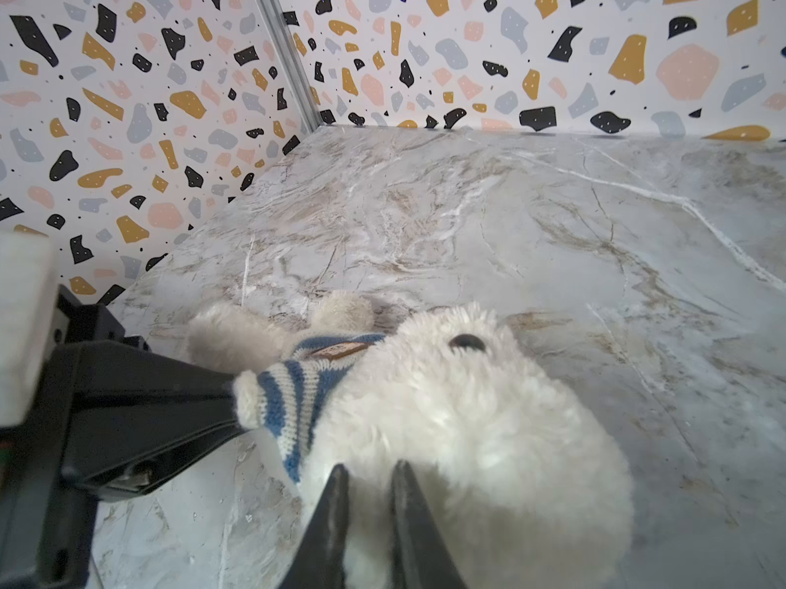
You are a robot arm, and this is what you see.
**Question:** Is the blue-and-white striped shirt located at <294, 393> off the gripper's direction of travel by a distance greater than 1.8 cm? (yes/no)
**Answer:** Yes

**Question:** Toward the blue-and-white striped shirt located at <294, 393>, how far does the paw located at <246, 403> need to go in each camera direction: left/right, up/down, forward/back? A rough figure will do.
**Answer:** 2 cm to the right, 0 cm up, 1 cm forward

